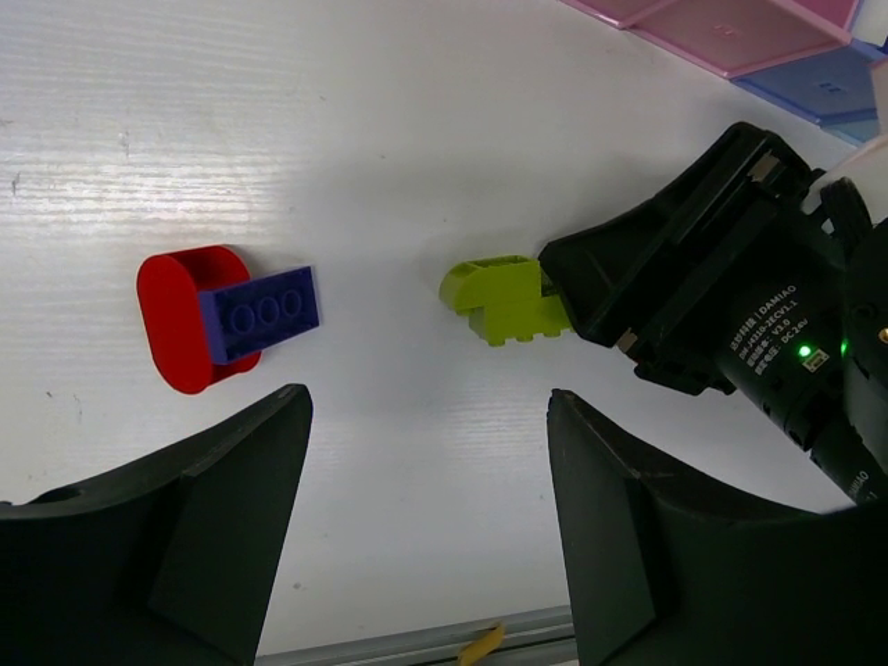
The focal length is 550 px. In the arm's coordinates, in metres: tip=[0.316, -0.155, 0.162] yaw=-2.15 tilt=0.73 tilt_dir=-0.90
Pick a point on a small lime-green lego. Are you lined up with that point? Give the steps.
Small lime-green lego: pixel (507, 299)
Where the gripper would land if lowered straight down: (357, 315)
Offset right in the image ≈ 0.072 m
Offset up in the image ≈ 0.010 m
Image right, in the arm's axes = (cos(yaw), sin(yaw)) = (cos(-2.15), sin(-2.15)) = (-0.547, -0.837)
Image up, in the arm's axes = (-sin(yaw), cos(yaw)) = (0.837, -0.547)
Move = offset right × image right + offset up × image up = 0.072 × (-0.547, -0.837) + 0.010 × (0.837, -0.547) = (-0.031, -0.066) m
Goal = tip + move = (0.316, -0.155) + (-0.031, -0.066) = (0.285, -0.221) m
Distance to move = √((-0.031)² + (-0.066)²) = 0.073 m
Lined up (within 0.02 m)? 0.073 ≥ 0.02, so no
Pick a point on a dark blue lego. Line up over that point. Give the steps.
Dark blue lego: pixel (251, 315)
Where the gripper would land if lowered straight down: (357, 315)
Offset right in the image ≈ -0.051 m
Offset up in the image ≈ 0.007 m
Image right, in the arm's axes = (cos(yaw), sin(yaw)) = (cos(-2.15), sin(-2.15)) = (-0.547, -0.837)
Image up, in the arm's axes = (-sin(yaw), cos(yaw)) = (0.837, -0.547)
Move = offset right × image right + offset up × image up = -0.051 × (-0.547, -0.837) + 0.007 × (0.837, -0.547) = (0.034, 0.039) m
Goal = tip + move = (0.316, -0.155) + (0.034, 0.039) = (0.350, -0.116) m
Distance to move = √(0.034² + 0.039²) = 0.052 m
Already lined up (within 0.02 m)? 0.052 ≥ 0.02, so no
